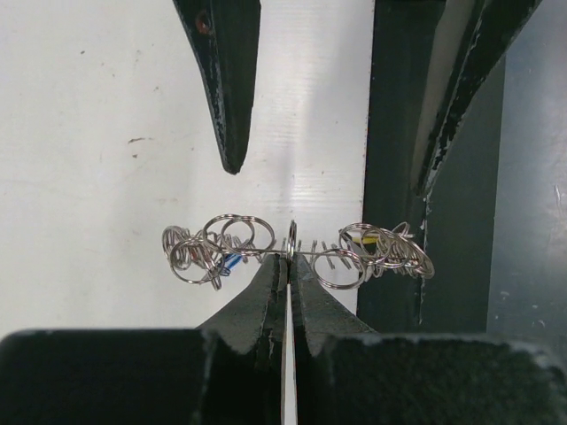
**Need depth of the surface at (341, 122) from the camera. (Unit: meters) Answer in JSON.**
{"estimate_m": 0.378}

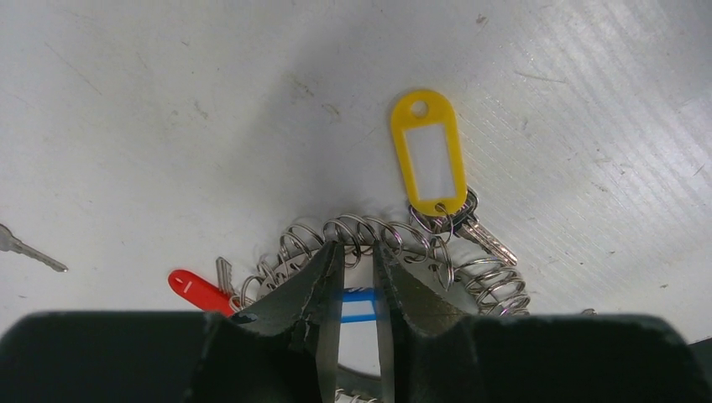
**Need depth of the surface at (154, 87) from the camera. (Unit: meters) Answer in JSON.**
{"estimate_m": 0.137}

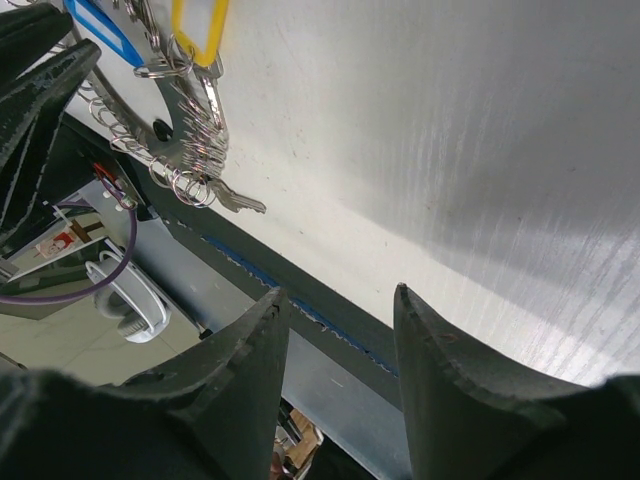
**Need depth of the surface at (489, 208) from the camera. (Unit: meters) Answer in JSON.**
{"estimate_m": 0.125}

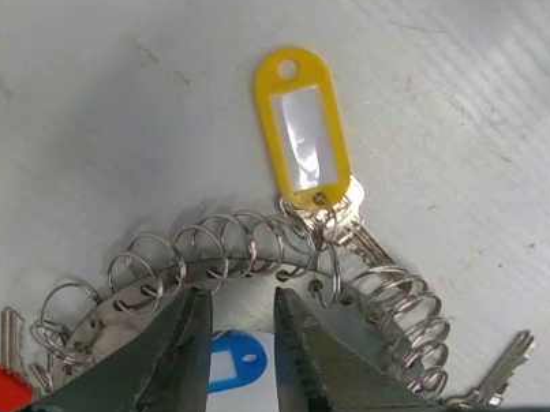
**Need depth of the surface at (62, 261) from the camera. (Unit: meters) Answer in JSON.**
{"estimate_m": 0.192}

